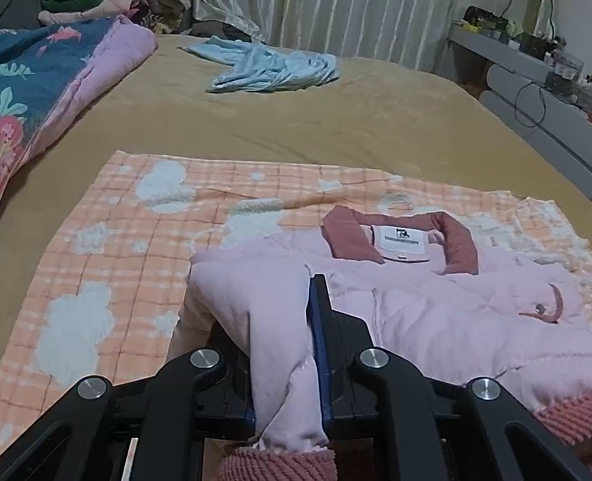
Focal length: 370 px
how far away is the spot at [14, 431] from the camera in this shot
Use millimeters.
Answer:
237 millimeters
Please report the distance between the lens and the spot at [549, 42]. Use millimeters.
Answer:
1708 millimeters
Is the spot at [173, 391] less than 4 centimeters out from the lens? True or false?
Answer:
false
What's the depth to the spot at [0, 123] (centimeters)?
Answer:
42.2 centimeters
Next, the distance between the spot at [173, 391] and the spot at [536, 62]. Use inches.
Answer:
98.4 inches
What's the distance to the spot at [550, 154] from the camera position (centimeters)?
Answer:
152.0 centimeters
